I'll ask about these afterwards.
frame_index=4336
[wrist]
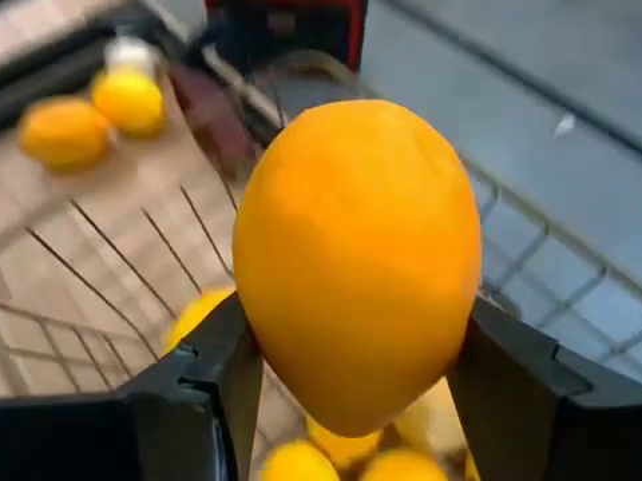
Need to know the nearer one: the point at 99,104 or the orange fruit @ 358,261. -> orange fruit @ 358,261
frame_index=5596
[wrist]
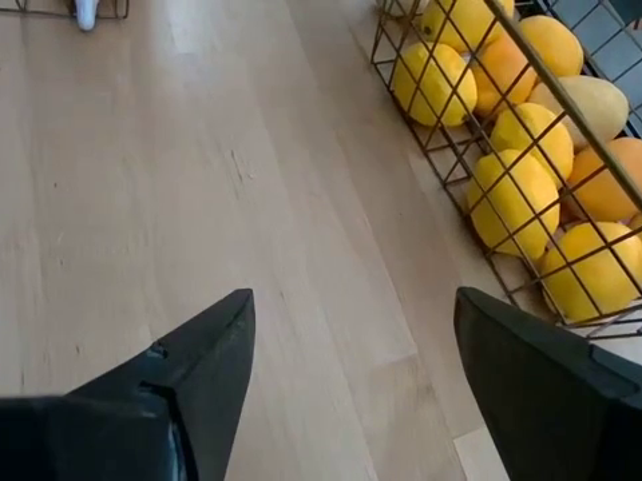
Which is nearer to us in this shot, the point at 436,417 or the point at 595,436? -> point at 595,436
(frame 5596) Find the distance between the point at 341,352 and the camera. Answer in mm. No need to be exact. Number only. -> 249
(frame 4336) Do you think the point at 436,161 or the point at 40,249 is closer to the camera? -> point at 436,161
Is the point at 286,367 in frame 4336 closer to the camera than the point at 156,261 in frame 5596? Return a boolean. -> True
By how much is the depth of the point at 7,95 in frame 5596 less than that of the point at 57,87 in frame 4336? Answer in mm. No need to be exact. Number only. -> 156
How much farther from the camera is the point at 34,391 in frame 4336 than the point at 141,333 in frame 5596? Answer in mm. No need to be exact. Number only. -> 66
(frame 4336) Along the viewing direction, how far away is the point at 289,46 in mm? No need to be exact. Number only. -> 448
